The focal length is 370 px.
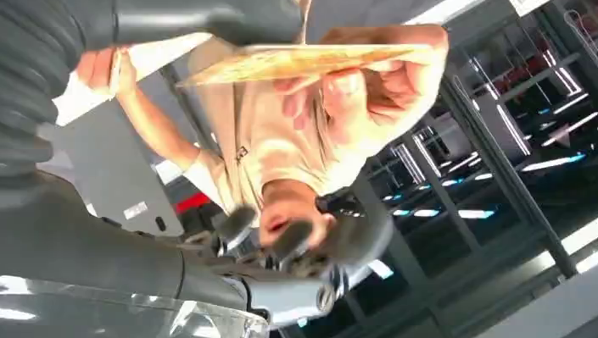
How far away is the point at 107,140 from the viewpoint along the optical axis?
1.12m

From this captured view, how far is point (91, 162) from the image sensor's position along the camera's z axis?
109.1 cm

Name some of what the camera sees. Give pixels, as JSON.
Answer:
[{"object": "card", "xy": [304, 58]}]

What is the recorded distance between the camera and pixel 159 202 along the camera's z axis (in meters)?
1.07

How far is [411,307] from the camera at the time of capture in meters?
2.86
